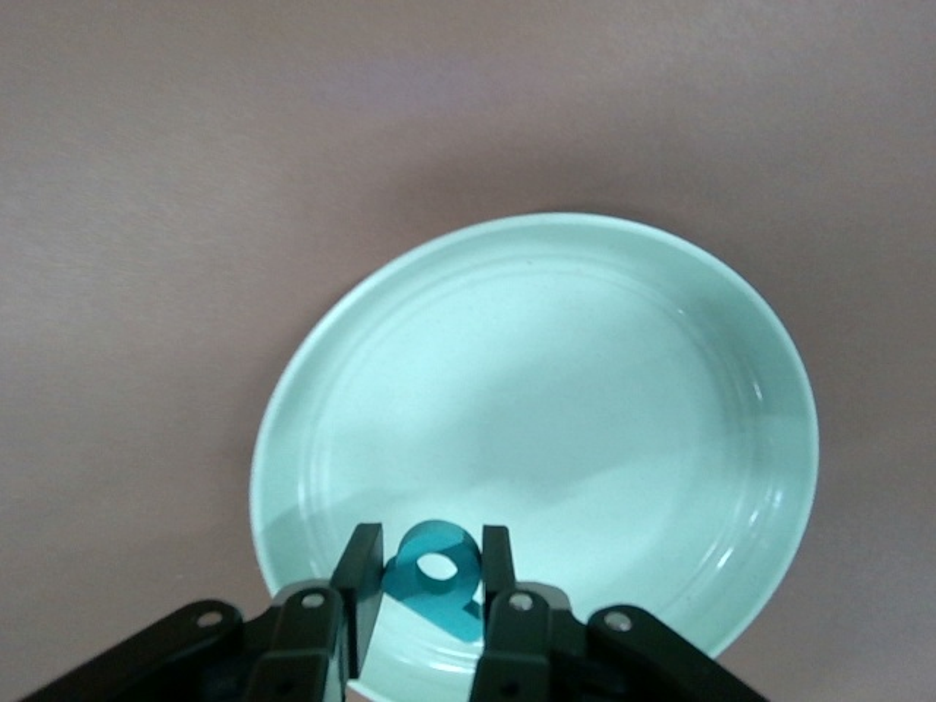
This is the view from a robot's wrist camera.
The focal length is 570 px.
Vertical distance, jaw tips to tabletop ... 53 mm
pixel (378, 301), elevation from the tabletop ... 17 mm
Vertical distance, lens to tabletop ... 195 mm
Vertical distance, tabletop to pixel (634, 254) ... 17 mm
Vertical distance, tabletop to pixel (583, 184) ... 0 mm
